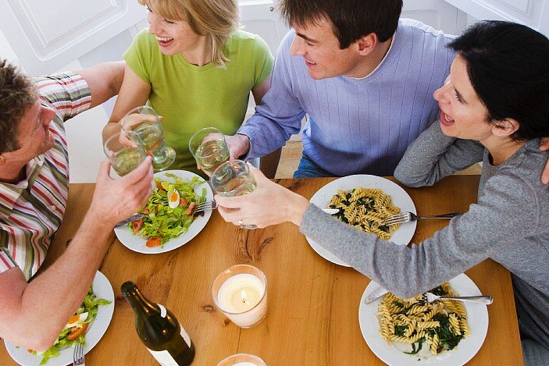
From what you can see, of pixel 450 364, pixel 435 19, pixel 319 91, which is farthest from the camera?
pixel 435 19

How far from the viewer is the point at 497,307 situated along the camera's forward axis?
120 centimetres

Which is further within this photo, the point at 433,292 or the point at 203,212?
the point at 203,212

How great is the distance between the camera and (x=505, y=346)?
3.71 ft

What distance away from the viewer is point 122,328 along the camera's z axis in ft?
4.40

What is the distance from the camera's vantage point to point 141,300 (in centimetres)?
121

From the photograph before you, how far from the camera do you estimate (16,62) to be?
2.69 meters

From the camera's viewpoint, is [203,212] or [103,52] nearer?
[203,212]

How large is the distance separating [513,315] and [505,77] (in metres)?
0.54

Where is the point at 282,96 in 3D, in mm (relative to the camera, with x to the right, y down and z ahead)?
(30, -317, 1894)

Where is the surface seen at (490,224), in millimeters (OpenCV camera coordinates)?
(466, 89, 1107)

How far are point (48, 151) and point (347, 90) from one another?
978 mm

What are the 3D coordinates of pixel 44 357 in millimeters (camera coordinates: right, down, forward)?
(-554, 422, 1297)

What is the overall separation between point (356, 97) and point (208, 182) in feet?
1.88

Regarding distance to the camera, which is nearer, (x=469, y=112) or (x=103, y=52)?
(x=469, y=112)

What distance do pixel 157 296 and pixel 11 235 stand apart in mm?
417

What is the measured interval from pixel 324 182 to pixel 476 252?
58cm

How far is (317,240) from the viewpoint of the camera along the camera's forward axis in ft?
4.04

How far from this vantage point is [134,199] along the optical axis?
135cm

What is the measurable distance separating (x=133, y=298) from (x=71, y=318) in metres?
0.26

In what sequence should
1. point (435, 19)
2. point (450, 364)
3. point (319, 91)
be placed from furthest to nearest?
1. point (435, 19)
2. point (319, 91)
3. point (450, 364)

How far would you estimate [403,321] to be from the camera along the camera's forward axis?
3.89ft

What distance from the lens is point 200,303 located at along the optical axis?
1.35m
